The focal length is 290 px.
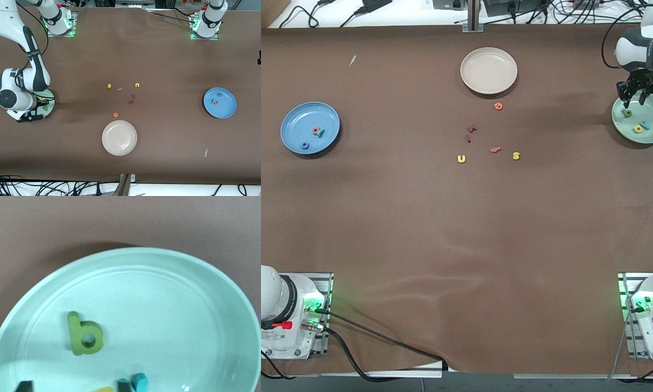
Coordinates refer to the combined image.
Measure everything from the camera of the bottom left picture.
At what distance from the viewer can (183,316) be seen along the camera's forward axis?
22.2 cm

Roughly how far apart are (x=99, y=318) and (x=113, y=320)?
0.011 meters

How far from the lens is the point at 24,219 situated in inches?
7.00

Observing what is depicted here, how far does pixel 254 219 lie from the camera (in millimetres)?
213

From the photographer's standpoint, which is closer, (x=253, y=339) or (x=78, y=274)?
(x=78, y=274)

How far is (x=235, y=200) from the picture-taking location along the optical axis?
8.09 inches

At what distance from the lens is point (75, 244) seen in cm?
19.1

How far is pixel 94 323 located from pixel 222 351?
0.104 metres

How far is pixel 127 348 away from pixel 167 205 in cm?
10.8

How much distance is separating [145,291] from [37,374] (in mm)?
103

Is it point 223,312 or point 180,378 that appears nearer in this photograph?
point 223,312

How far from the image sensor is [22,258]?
18.6cm

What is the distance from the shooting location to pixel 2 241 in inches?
7.05

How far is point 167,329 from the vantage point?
224 millimetres

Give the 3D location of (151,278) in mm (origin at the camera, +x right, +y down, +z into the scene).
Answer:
(14, -10, 203)

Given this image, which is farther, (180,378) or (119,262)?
(180,378)

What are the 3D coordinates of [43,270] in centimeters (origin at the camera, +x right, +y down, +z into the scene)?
(-6.0, -1.6, 19.2)
